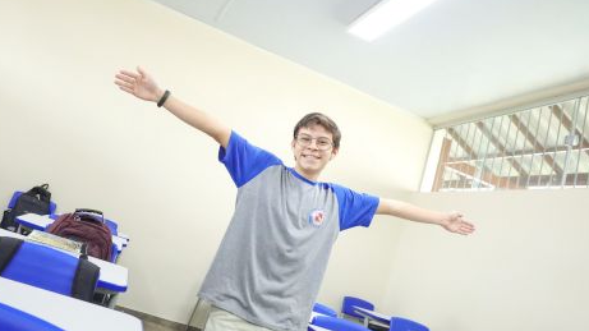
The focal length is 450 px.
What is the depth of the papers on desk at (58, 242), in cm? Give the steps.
Edges: (27, 234), (84, 251)
Physical span ≈ 27.9 cm
Apparent span = sqrt((84 - 27)^2 + (251 - 234)^2) = 59 px
Depth = focal length * physical span / apparent span = 450 * 27.9 / 59 = 212.8 cm
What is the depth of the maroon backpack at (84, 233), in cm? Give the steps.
Edges: (48, 225), (110, 260)
Physical span ≈ 39.9 cm
Apparent span = sqrt((110 - 48)^2 + (260 - 225)^2) = 71 px
Depth = focal length * physical span / apparent span = 450 * 39.9 / 71 = 252.9 cm
